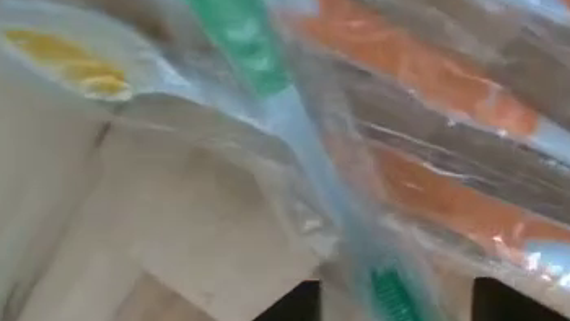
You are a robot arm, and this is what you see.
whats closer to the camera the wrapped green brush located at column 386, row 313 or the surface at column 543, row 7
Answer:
the surface at column 543, row 7
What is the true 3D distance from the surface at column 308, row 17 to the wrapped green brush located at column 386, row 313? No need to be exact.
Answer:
about 3 inches
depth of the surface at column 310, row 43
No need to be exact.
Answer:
about 4 inches
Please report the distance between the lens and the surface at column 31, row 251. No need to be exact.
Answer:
about 5 inches
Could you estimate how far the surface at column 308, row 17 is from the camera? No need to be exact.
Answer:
about 4 inches
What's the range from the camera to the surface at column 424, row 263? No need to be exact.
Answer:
about 5 inches
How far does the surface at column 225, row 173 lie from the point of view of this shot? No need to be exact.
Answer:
about 5 inches
